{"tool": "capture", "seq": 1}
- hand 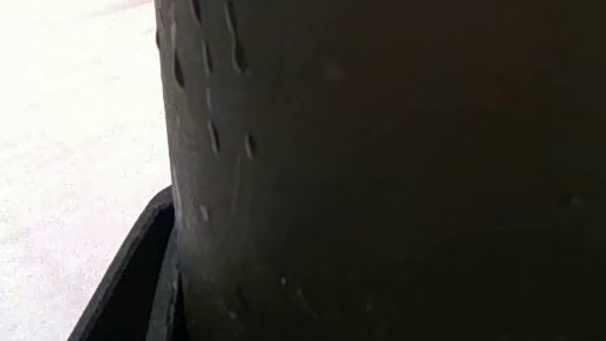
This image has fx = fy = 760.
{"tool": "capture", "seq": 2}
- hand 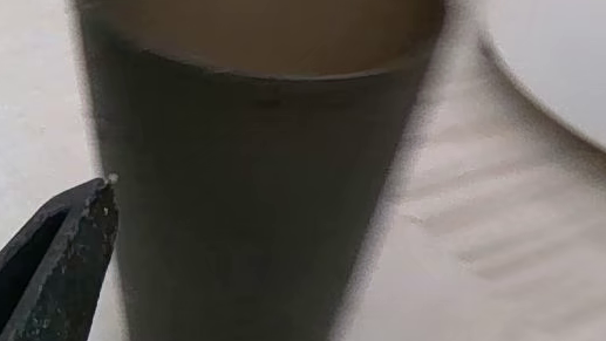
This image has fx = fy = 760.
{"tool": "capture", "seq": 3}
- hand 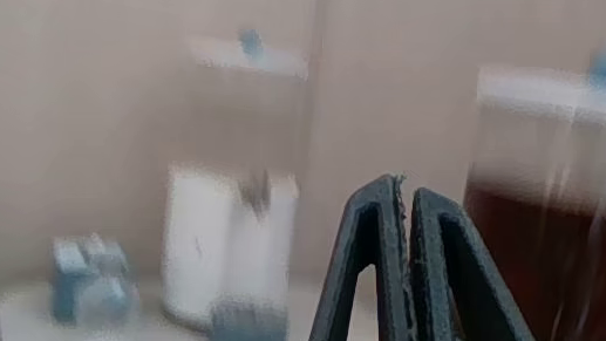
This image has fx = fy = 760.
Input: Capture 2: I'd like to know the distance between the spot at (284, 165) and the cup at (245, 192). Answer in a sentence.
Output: The real-world distance between the spot at (284, 165) and the cup at (245, 192) is approximately 1.1 centimetres.
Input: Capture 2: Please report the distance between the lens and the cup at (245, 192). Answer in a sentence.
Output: The distance from the camera to the cup at (245, 192) is 15.4 centimetres.
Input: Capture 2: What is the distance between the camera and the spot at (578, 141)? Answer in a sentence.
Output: The spot at (578, 141) appears at a camera distance of 33.3 centimetres.
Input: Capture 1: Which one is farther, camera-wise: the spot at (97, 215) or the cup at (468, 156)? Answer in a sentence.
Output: Depth comparison of the spot at (97, 215) and the cup at (468, 156): the farther is the spot at (97, 215).
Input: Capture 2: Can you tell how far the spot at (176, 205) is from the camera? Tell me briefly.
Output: The spot at (176, 205) is at a depth of 16.1 centimetres.
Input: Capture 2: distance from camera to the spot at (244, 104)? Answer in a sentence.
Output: From the lens, the spot at (244, 104) is about 13.9 centimetres away.
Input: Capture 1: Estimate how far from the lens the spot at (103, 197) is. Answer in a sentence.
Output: The distance from the camera to the spot at (103, 197) is 18.3 centimetres.
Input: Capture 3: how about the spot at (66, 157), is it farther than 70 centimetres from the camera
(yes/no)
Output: yes
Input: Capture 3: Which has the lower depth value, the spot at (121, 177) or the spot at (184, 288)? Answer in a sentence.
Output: Out of the spot at (121, 177) and the spot at (184, 288), closest to the camera is the spot at (184, 288).
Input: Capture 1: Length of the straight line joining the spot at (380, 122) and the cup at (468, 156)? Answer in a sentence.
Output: distance from the spot at (380, 122) to the cup at (468, 156) is roughly 0.6 centimetres
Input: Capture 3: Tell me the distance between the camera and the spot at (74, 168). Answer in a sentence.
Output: The spot at (74, 168) appears at a camera distance of 135.1 centimetres.
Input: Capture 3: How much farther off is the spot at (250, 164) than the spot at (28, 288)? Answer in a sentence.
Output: The spot at (250, 164) sits deeper in the scene than the spot at (28, 288), by 21.3 centimetres.
